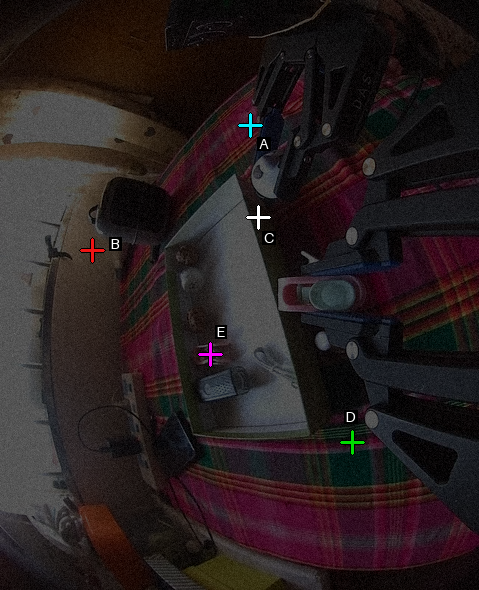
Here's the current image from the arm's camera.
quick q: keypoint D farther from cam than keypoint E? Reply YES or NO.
NO

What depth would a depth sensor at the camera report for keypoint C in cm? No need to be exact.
20 centimeters

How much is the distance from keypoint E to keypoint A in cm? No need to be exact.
31 centimeters

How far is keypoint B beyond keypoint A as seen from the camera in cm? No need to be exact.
28 centimeters

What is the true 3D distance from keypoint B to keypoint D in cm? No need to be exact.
73 centimeters

